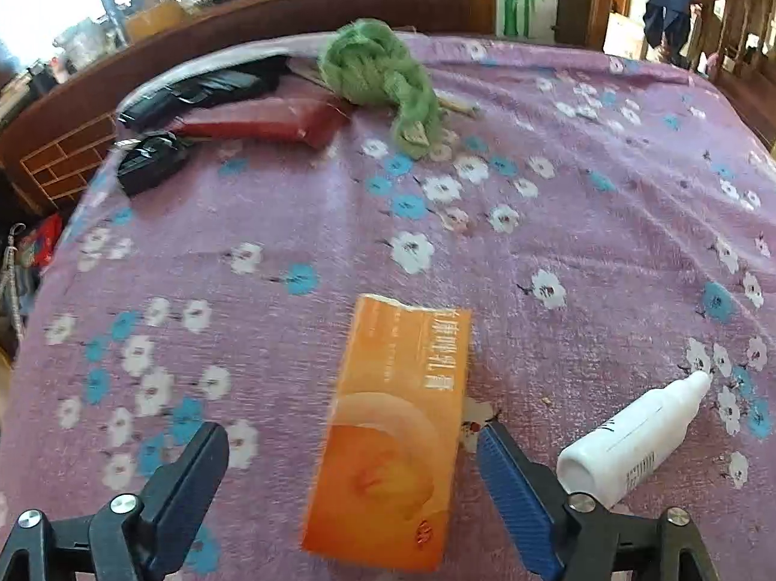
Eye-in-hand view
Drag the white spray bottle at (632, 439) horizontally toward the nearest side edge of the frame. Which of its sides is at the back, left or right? left
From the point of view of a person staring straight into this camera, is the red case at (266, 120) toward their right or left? right
